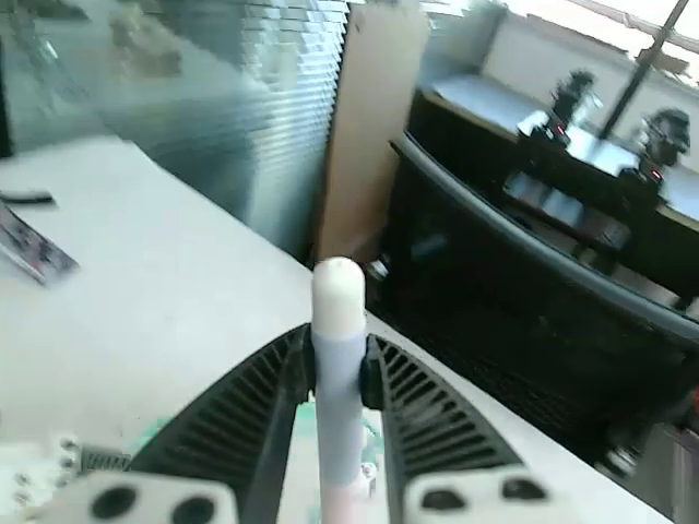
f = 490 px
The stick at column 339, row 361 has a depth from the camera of one hundred thirty-two millimetres.
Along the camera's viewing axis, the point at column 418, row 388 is one hundred twelve millimetres out.
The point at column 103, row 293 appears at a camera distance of five hundred fifty millimetres.
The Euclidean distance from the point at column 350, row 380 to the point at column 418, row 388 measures twenty-nine millimetres.
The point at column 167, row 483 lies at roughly seventy-five millimetres from the camera.
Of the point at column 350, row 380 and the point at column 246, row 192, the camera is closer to the point at column 350, row 380.
